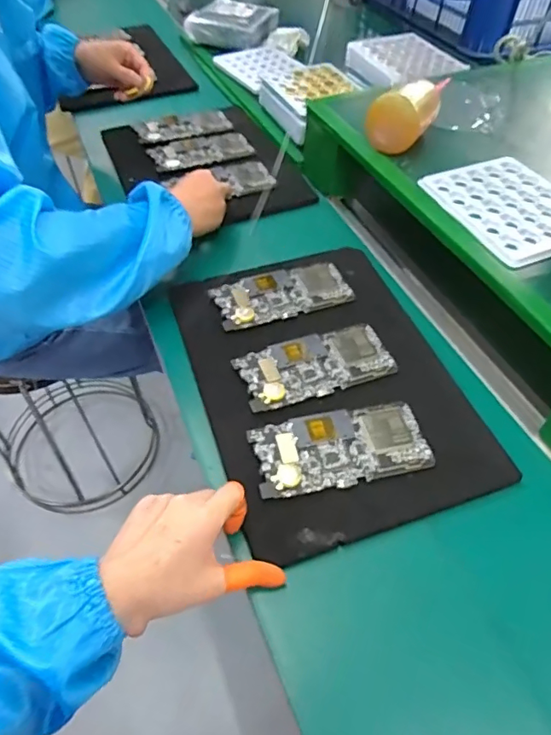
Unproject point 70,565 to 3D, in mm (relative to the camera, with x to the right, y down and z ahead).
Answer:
(-141, 136, 347)

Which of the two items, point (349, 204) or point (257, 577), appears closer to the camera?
point (257, 577)

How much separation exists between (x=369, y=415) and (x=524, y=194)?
0.298 m

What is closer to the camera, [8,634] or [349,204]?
[8,634]

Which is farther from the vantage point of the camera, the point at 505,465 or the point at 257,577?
the point at 505,465

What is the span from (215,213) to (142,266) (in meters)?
0.155

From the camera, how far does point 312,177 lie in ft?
2.447

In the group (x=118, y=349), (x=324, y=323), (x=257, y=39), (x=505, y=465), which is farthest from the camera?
(x=257, y=39)

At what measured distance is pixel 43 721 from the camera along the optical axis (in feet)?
1.093

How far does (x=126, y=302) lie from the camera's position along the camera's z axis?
20.08 inches

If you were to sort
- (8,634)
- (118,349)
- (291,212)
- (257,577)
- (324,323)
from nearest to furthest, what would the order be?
(8,634)
(257,577)
(324,323)
(291,212)
(118,349)

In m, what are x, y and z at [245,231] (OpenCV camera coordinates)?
(-0.040, -0.182, 0.674)

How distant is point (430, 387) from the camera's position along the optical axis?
19.74 inches

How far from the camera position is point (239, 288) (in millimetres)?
577

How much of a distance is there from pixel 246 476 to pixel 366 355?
7.12 inches

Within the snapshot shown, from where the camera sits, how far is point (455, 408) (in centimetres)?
48.5

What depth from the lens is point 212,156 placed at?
2.500ft

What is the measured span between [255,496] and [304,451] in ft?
0.196

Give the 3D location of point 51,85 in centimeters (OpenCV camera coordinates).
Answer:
(-31.9, -40.1, 71.8)

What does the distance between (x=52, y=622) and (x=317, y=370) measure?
12.14 inches

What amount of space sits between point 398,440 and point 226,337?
0.210m

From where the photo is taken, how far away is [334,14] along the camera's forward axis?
126.2 centimetres

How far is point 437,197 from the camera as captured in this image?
541 mm
